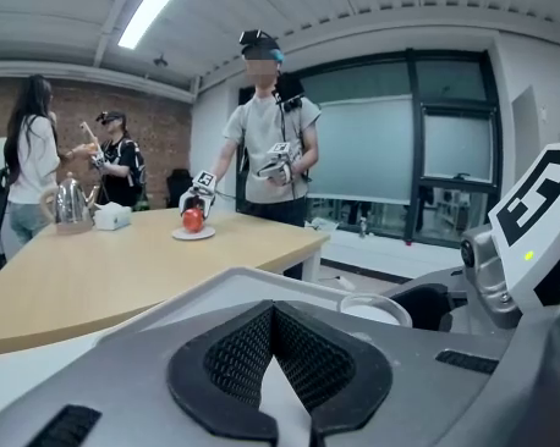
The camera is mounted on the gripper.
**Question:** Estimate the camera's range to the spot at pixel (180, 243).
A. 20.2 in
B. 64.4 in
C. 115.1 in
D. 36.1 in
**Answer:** A

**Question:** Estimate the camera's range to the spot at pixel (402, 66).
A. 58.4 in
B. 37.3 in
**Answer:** A

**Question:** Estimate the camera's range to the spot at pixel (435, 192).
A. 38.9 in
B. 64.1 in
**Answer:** B

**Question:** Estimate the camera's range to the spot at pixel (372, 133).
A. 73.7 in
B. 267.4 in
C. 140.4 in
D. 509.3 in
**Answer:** A

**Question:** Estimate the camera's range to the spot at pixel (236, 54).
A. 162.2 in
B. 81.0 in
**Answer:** B

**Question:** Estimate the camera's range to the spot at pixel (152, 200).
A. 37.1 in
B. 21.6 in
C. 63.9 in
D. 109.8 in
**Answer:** D

